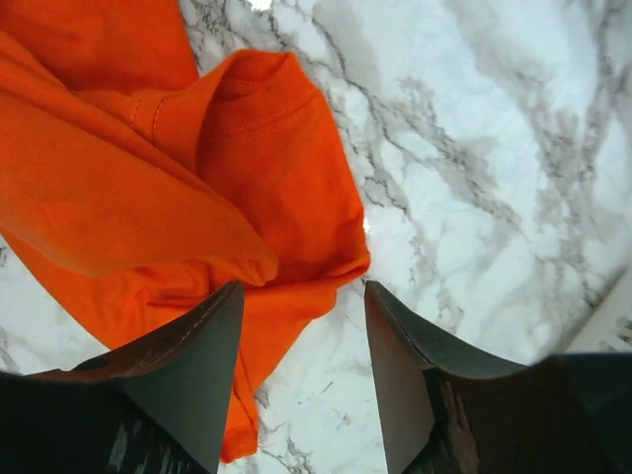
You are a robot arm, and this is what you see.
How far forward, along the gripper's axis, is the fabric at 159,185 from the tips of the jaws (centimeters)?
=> ~3.6 cm
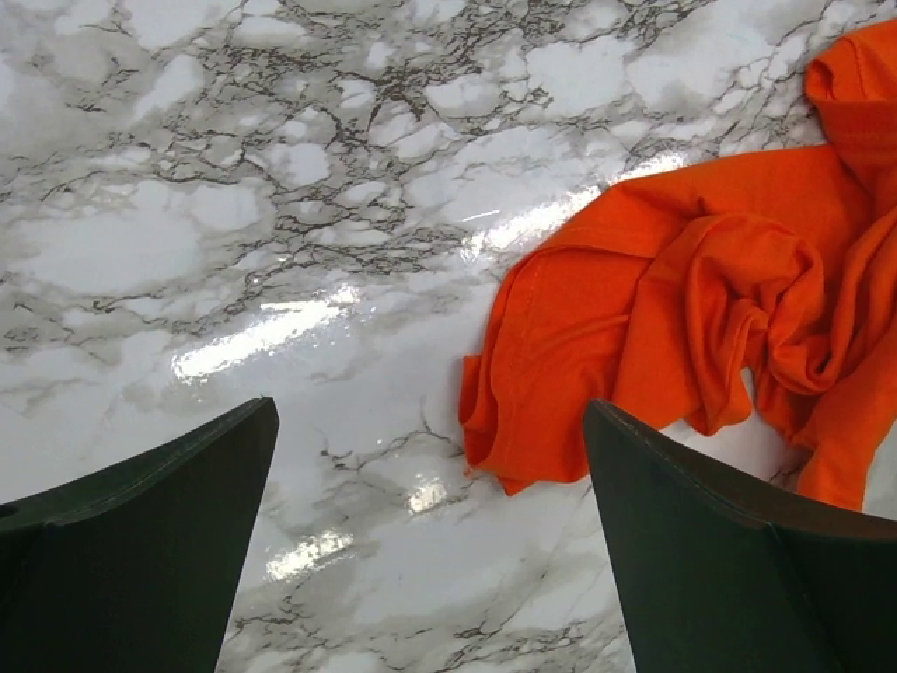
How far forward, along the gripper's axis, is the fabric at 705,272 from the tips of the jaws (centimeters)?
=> ~13.0 cm
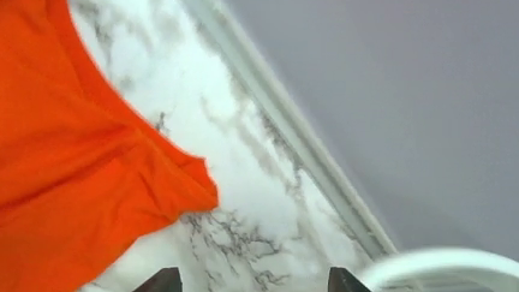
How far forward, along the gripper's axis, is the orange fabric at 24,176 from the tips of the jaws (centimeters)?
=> ~12.2 cm
